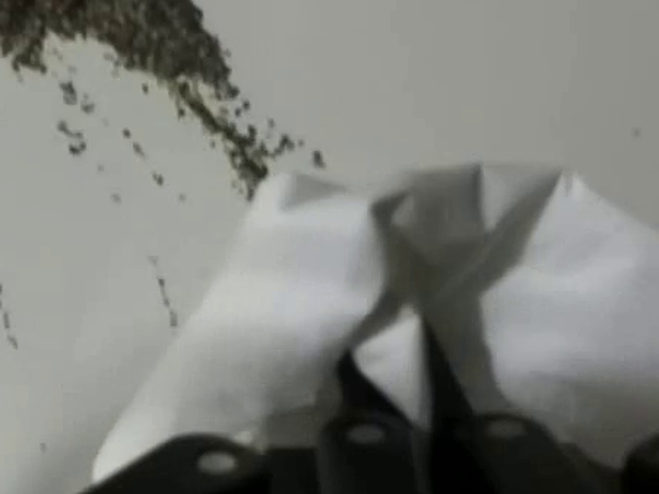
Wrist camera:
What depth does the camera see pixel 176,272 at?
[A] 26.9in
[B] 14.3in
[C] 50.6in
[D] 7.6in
D
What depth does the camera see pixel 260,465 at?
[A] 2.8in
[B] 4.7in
B
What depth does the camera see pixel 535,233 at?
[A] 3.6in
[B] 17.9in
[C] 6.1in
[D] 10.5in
C
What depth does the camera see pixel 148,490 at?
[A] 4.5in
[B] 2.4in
A
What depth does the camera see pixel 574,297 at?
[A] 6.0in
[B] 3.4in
A
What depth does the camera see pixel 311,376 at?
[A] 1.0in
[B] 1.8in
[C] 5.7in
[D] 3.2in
C
